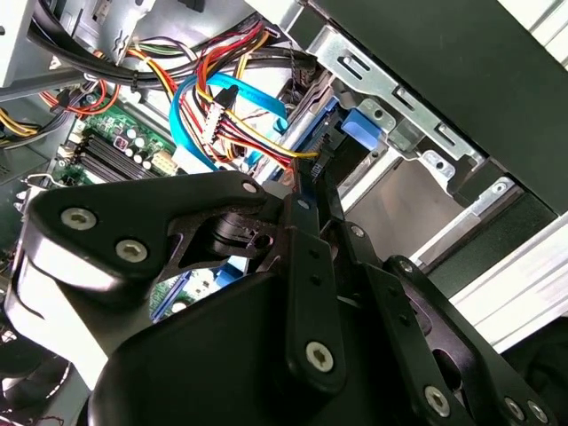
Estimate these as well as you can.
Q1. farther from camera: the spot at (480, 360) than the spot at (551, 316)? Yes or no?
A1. no

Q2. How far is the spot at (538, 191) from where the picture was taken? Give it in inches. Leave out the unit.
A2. 5.4

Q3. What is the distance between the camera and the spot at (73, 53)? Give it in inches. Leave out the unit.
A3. 8.3

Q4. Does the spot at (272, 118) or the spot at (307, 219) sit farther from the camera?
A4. spot at (272, 118)

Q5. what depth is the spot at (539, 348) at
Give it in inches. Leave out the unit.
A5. 23.0

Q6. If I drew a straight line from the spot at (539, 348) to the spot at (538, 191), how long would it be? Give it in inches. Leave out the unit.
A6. 23.8

